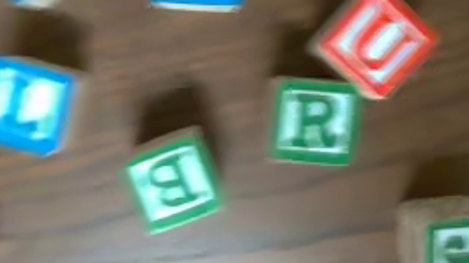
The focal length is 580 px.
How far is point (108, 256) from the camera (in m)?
0.253
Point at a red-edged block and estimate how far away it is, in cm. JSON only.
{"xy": [374, 43], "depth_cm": 20.2}
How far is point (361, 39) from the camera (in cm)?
20.2
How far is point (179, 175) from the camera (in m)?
0.214
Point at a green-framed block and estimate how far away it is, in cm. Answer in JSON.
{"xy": [319, 105], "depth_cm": 20.7}
